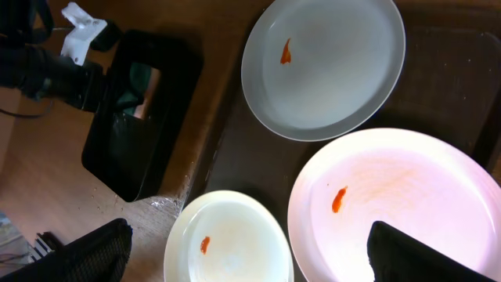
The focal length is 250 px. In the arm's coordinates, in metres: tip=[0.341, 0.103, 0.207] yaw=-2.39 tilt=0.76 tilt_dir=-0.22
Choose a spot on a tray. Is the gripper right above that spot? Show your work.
Tray: at (442, 104)
Going straight down, the gripper lands at: (340, 202)
Offset right in the image ≈ 0.101 m
Offset up in the image ≈ 0.097 m
Image right, in the arm's axes = (cos(yaw), sin(yaw)) = (cos(-2.39), sin(-2.39)) = (-0.731, -0.683)
Image up, in the arm's axes = (-sin(yaw), cos(yaw)) = (0.683, -0.731)
Move = offset right * image right + offset up * image up = 0.101 * (-0.731, -0.683) + 0.097 * (0.683, -0.731) = (-0.008, -0.140) m
Target = tip + move = (0.341, 0.103) + (-0.008, -0.140) = (0.333, -0.037) m
Length of the move = sqrt((-0.008)^2 + (-0.140)^2) = 0.140 m
Lined up (within 0.02 m)? 0.140 >= 0.02, so no
